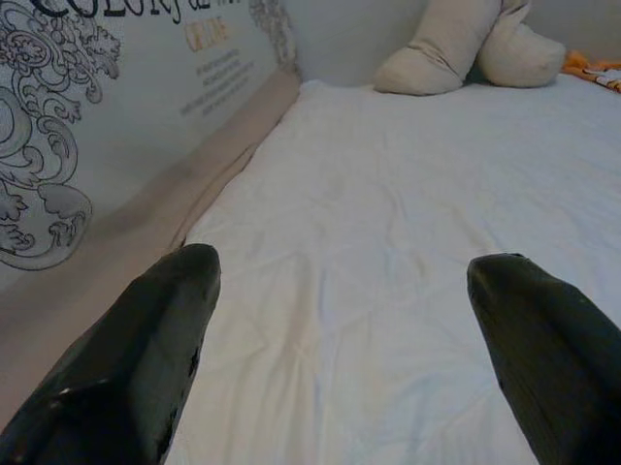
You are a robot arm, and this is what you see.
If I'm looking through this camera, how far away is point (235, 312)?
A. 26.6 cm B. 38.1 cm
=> B
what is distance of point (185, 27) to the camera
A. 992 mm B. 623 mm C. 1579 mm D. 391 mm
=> B
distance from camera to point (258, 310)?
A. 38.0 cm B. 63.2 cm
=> A
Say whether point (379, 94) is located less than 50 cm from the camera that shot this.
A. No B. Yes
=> A
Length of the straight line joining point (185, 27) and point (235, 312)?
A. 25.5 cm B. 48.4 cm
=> B
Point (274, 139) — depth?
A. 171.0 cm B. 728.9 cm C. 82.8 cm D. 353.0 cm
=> C
